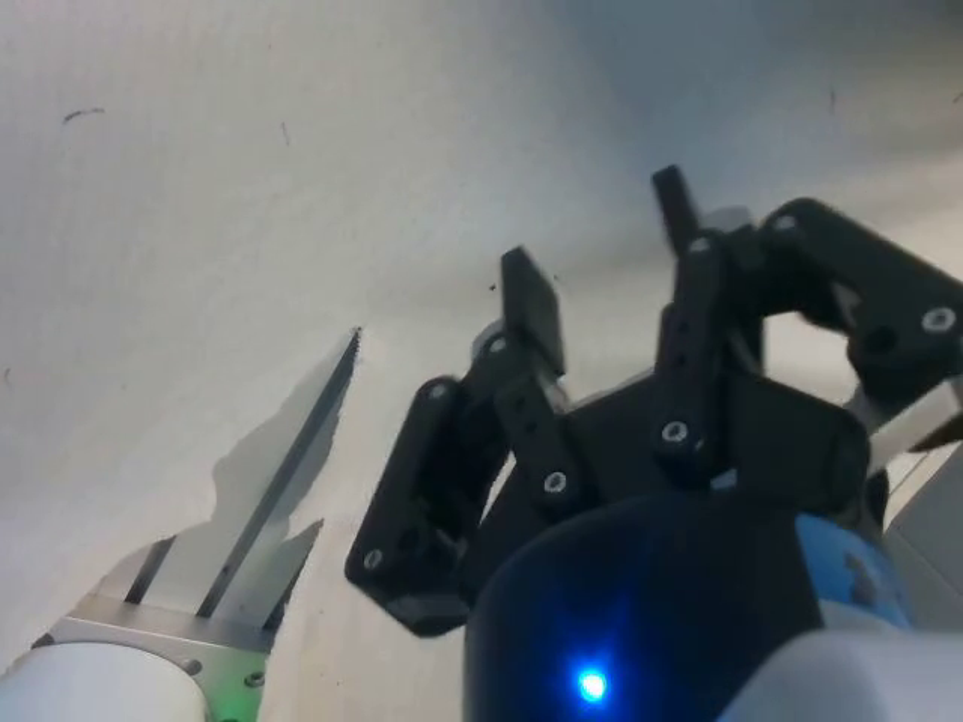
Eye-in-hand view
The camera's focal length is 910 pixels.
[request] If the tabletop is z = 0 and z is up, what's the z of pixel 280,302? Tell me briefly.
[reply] Its height is 0 mm.
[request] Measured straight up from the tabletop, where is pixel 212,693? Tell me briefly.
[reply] It's 19 mm up.
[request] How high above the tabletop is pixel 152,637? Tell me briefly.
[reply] It's 16 mm up.
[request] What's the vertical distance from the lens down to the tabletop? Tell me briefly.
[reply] It's 398 mm up.
